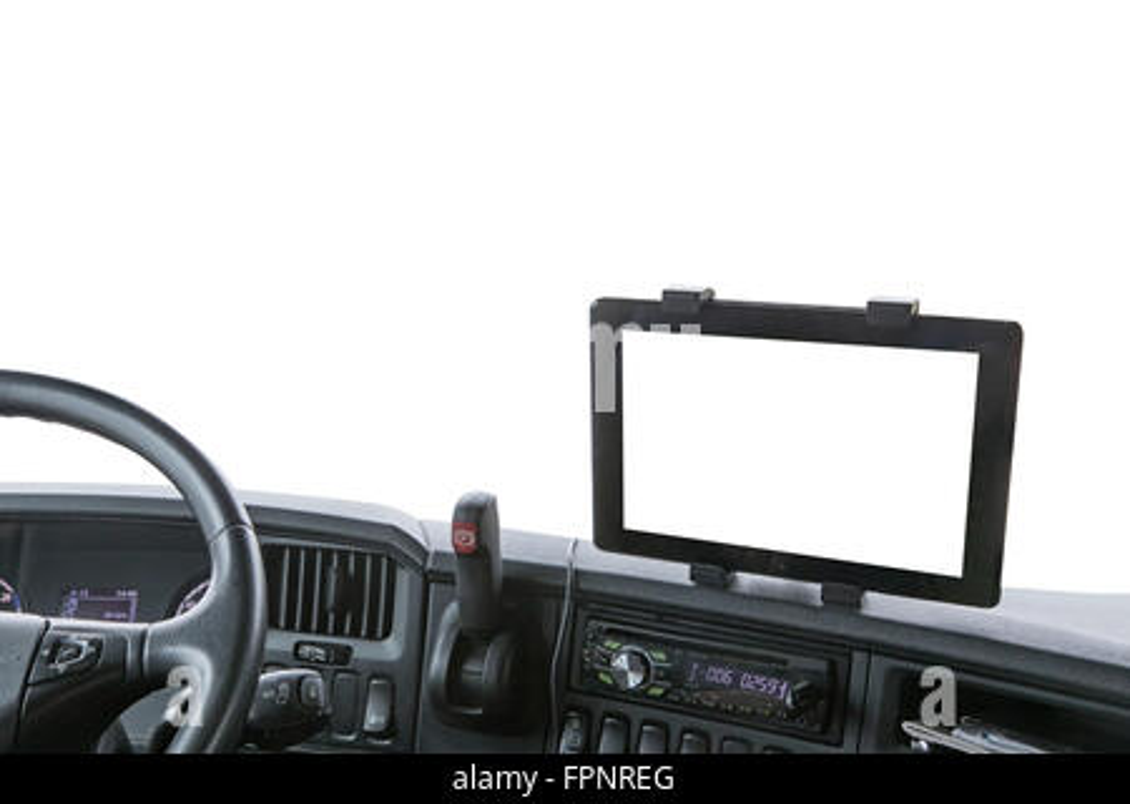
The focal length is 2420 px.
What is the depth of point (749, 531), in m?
1.601
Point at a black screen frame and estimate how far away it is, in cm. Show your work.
Location: (817, 330)
Opposite edges: (591, 400), (1008, 466)
Apparent span = sqrt((1008 - 591)^2 + (466 - 400)^2) = 422 px
Physical span: about 26.6 cm
Distance = focal length * physical span / apparent span = 2420 * 26.6 / 422 = 152.5 cm
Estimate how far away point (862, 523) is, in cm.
156.3
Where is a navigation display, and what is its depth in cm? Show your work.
Location: (807, 440)
Opposite edges: (596, 410), (1008, 476)
Apparent span = sqrt((1008 - 596)^2 + (476 - 410)^2) = 417 px
Physical span: about 26.8 cm
Distance = focal length * physical span / apparent span = 2420 * 26.8 / 417 = 155.5 cm
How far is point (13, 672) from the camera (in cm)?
126.6
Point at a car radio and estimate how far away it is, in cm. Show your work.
Location: (709, 677)
Opposite edges: (581, 654), (829, 699)
Apparent span = sqrt((829 - 581)^2 + (699 - 654)^2) = 252 px
Physical span: about 17.0 cm
Distance = focal length * physical span / apparent span = 2420 * 17.0 / 252 = 163.3 cm
